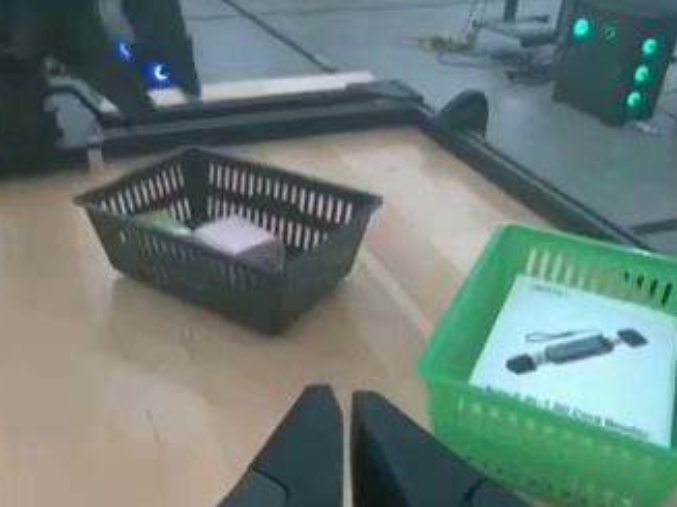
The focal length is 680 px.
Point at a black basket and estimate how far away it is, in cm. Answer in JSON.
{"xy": [203, 185], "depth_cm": 48.0}
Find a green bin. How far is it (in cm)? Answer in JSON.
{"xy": [557, 456], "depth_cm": 27.1}
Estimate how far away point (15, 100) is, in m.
0.54
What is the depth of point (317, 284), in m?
0.38
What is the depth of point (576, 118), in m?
3.45
